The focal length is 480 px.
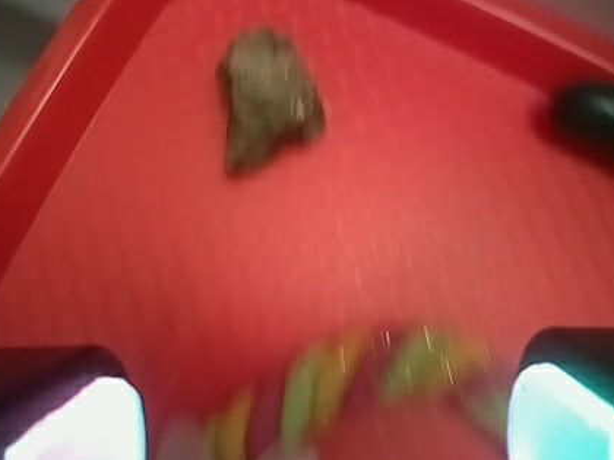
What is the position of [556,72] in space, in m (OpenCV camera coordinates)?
(0.081, -0.051, 0.152)

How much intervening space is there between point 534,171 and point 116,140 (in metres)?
0.13

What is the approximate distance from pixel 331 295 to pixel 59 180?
9.1cm

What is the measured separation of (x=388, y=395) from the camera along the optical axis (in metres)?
0.13

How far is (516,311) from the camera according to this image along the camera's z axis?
0.479ft

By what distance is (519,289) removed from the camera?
5.79 inches

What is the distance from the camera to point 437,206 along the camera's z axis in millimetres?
150

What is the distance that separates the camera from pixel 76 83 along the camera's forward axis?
0.470 ft

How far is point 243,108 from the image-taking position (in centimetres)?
12.7

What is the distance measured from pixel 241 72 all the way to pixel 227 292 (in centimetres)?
6.4

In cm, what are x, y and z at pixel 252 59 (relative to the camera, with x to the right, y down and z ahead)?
(-1.5, -4.6, 12.6)

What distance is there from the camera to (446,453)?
13.8cm

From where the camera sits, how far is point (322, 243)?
0.482 feet

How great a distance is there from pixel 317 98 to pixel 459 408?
96mm

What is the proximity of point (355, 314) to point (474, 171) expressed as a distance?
0.06 metres

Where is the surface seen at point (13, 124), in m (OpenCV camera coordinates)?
(-0.086, -0.031, 0.137)

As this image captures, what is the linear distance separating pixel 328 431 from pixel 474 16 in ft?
0.44

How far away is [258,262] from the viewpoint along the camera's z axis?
146mm
